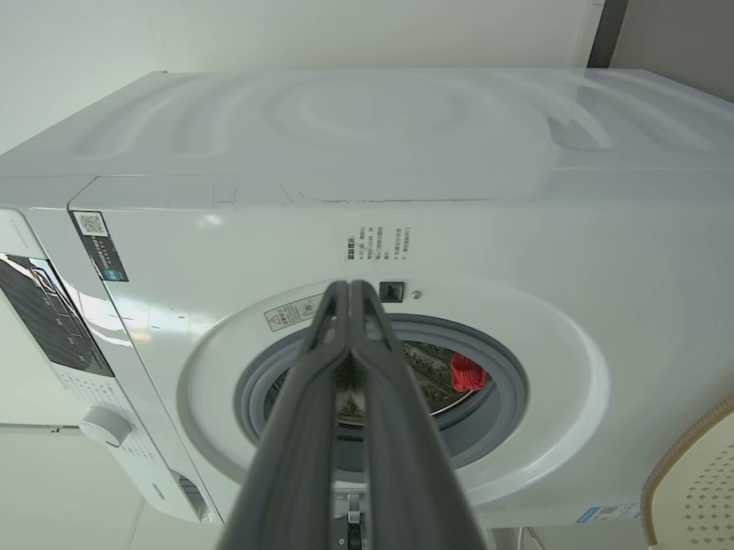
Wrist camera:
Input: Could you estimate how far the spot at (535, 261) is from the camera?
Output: The spot at (535, 261) sits about 31.4 cm away.
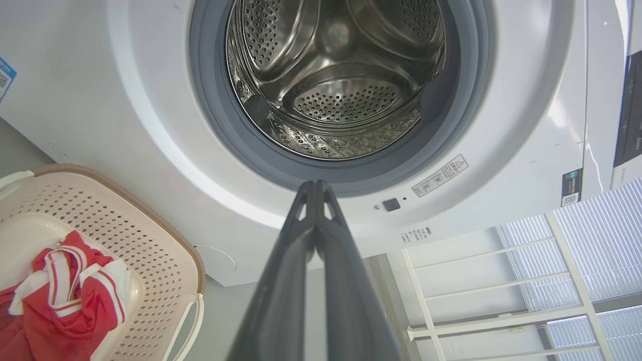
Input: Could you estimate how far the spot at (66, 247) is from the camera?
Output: The spot at (66, 247) sits about 35.6 cm away.
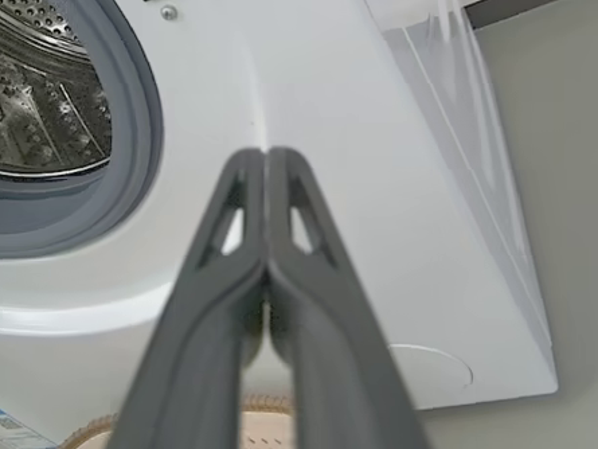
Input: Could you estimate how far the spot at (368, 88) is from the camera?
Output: The spot at (368, 88) sits about 35.2 cm away.
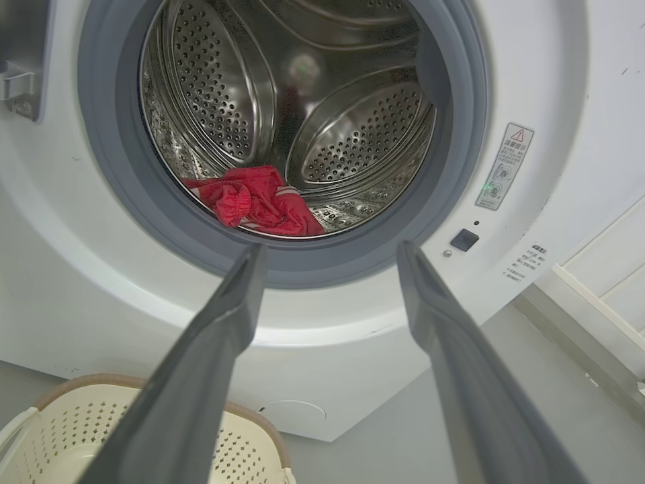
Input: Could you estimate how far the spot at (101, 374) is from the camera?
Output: The spot at (101, 374) sits about 39.4 cm away.
